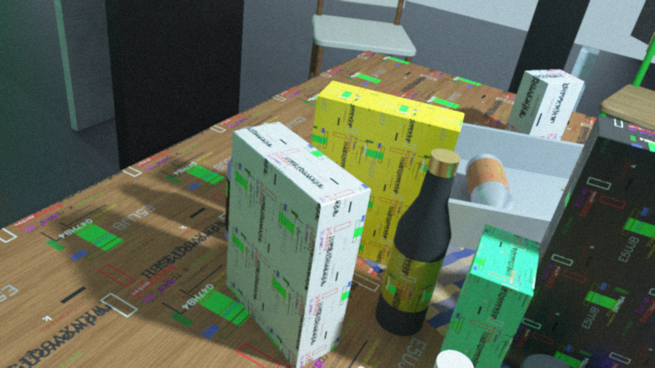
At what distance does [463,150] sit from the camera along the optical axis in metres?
1.023

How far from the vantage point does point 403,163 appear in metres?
0.647

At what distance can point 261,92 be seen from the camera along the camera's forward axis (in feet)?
9.119

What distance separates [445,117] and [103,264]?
1.524ft

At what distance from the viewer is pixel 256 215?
1.793 feet

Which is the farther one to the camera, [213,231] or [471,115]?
[471,115]

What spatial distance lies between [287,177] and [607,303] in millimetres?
343

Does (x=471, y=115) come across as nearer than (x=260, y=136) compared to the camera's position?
No

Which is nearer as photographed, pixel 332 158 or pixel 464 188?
pixel 332 158

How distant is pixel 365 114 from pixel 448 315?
0.276 m

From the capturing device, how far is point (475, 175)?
0.875m

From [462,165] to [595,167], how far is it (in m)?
0.543

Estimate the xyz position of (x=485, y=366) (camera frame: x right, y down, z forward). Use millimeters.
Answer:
(160, 184, 528)

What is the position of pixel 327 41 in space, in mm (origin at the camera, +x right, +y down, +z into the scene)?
(2, -589, 2162)

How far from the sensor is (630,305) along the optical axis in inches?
20.19

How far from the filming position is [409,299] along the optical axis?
59.1cm

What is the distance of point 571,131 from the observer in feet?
4.070
